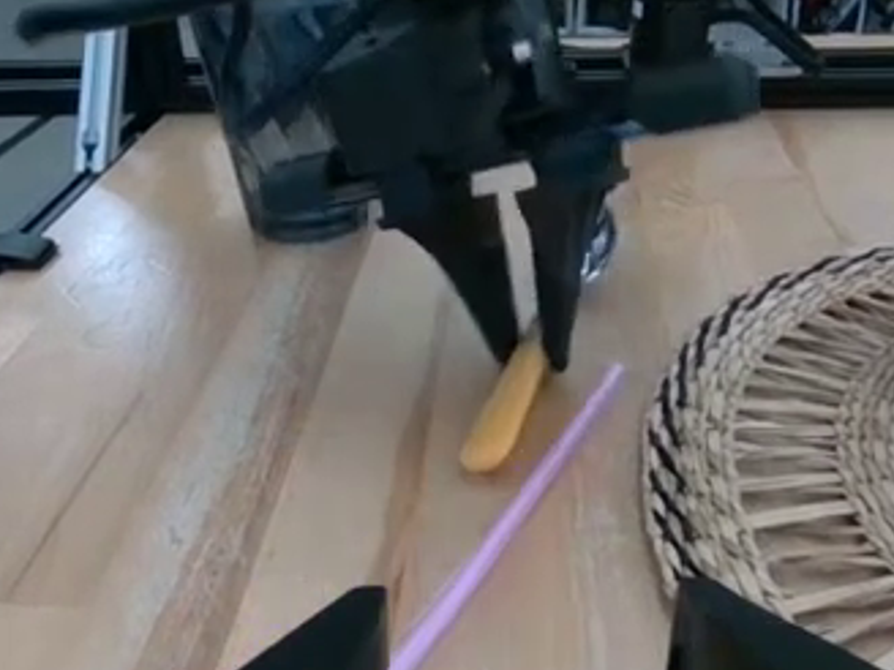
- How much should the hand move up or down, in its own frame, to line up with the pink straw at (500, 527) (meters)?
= 0.063 down
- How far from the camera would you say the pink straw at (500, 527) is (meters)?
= 0.284
